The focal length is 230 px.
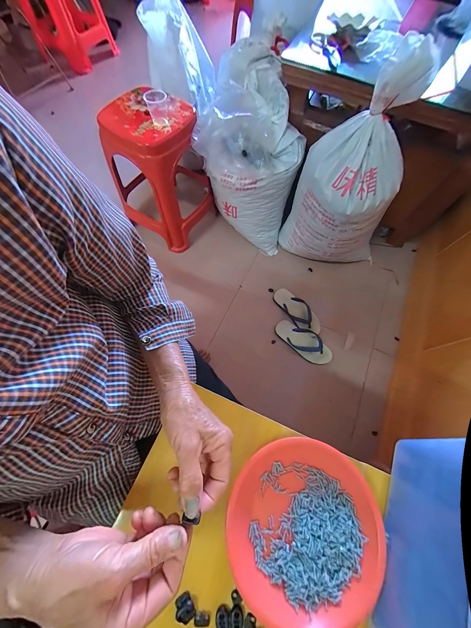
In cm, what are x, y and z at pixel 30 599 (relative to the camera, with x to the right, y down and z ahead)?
(-15.8, 22.0, 17.8)

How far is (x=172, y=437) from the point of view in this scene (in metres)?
0.24

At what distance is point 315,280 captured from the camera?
3.317 feet

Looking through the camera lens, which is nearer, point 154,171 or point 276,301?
point 154,171

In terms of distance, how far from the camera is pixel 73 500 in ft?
1.01

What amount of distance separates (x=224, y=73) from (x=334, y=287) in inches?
36.69

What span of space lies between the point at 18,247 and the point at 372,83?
915mm

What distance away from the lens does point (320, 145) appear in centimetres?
73.5

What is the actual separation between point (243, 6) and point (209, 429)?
1745 millimetres

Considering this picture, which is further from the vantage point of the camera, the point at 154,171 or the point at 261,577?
the point at 154,171

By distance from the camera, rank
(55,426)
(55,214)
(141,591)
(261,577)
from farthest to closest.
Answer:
(261,577) > (55,426) > (141,591) > (55,214)

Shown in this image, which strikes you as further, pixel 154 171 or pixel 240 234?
pixel 240 234

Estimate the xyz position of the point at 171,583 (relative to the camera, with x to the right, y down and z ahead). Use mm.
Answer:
(-57, 241, 206)

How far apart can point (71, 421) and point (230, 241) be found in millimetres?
943

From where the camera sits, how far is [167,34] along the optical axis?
0.73 meters

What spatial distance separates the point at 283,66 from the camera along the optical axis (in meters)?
0.70

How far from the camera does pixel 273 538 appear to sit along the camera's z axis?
0.30 m

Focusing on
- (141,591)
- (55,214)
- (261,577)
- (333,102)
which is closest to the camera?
(55,214)

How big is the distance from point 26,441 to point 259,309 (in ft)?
2.68

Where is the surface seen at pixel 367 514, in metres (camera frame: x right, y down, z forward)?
(0.171, 0.260, 0.299)

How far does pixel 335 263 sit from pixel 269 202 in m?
0.41

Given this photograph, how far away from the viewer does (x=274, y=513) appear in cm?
31.1

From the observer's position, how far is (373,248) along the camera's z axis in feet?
3.56
